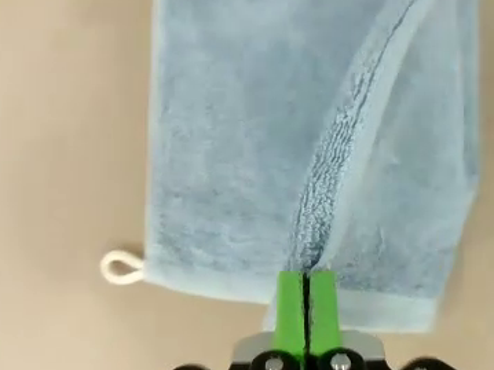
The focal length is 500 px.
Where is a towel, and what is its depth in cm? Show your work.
Position in the image: (314, 74)
Edges: (153, 51), (476, 85)
Size in pixels = sqrt((476 - 153)**2 + (85 - 51)**2) = 325 px
Actual size ~ 18.2 cm
Distance = focal length * actual size / size in pixels = 500 * 18.2 / 325 = 28.0 cm
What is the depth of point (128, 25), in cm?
27.4
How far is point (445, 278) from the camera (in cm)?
27.6
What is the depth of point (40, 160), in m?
0.298
